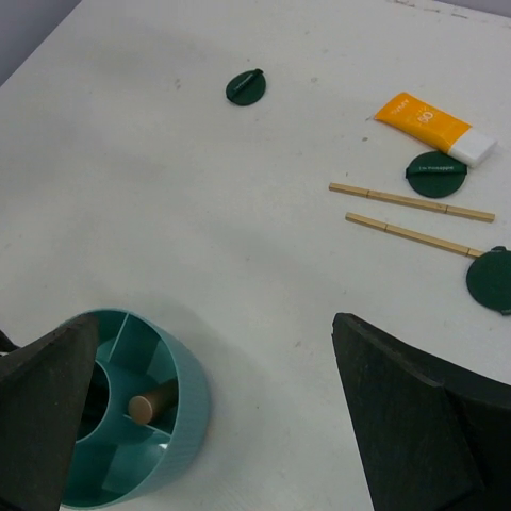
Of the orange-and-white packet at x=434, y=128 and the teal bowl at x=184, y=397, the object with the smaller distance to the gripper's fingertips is the teal bowl.
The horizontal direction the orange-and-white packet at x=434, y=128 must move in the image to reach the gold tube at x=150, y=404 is left.
